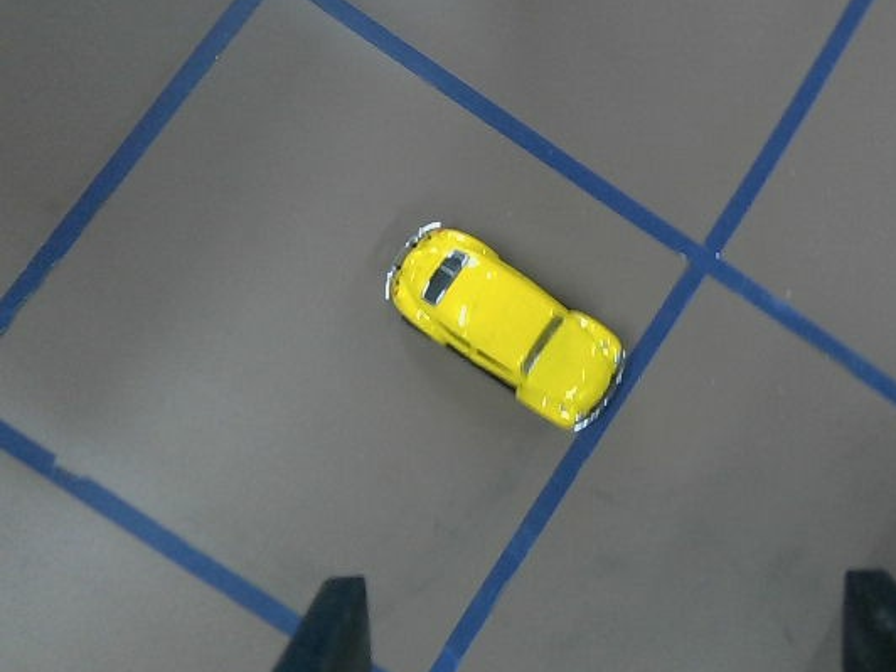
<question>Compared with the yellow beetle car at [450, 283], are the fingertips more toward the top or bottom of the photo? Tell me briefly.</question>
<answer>The fingertips are nearer the bottom of the photo than the yellow beetle car at [450, 283].</answer>
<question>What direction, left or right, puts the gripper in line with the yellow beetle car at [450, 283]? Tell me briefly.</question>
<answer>I'd say left.</answer>
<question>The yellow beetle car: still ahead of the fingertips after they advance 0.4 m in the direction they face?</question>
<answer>no</answer>
